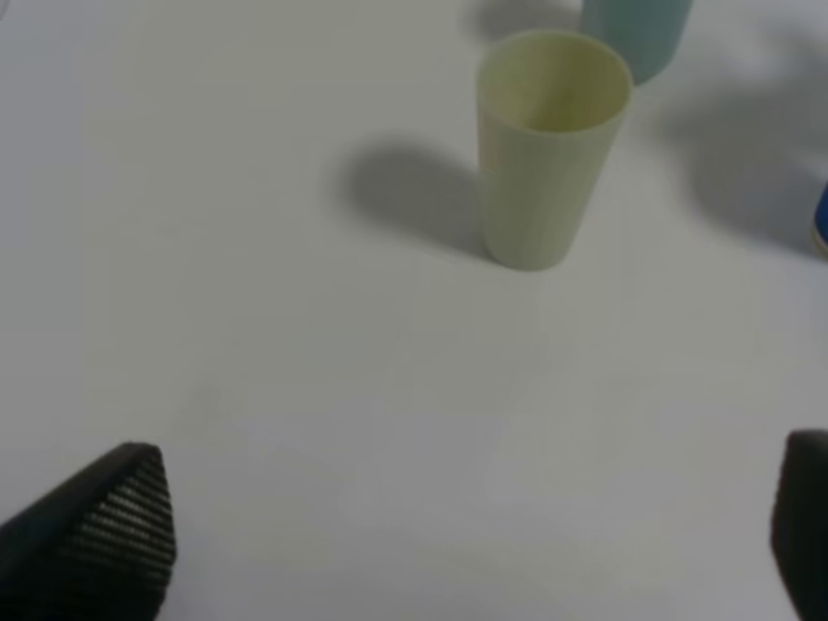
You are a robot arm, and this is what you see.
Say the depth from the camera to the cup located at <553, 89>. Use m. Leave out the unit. 0.33
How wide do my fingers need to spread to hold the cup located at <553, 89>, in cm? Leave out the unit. 5
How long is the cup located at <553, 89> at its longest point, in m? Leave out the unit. 0.10
